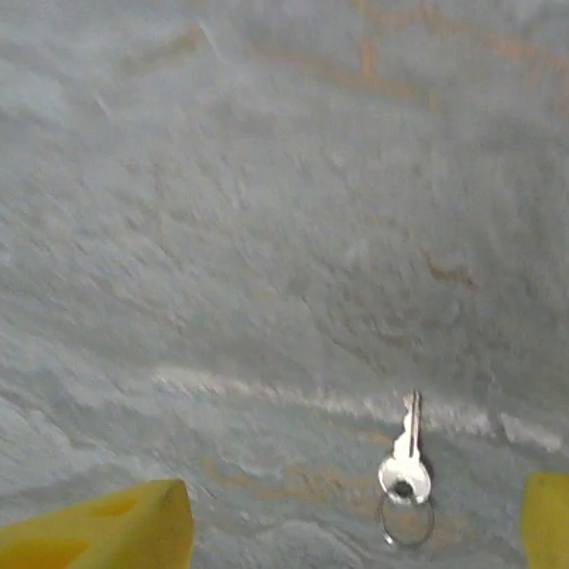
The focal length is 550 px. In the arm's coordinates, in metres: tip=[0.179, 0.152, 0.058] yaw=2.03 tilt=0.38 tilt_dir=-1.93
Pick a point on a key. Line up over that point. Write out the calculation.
Key: pixel (407, 466)
Going straight down, the gripper lands at: (405, 401)
Error right in the picture ~ 0.000 m
Error up in the picture ~ -0.018 m
Picture right, in the arm's axes = (cos(yaw), sin(yaw)) = (cos(2.03), sin(2.03)) = (-0.443, 0.896)
Picture up, in the arm's axes = (-sin(yaw), cos(yaw)) = (-0.896, -0.443)
Move = error right * picture right + error up * picture up = 0.000 * (-0.443, 0.896) + (-0.018) * (-0.896, -0.443) = (0.016, 0.008) m
Goal = tip + move = (0.179, 0.152) + (0.016, 0.008) = (0.195, 0.160) m
Length of the move = sqrt(0.016**2 + 0.008**2) = 0.018 m
Lined up already (within 0.02 m)? 0.018 < 0.02, so yes
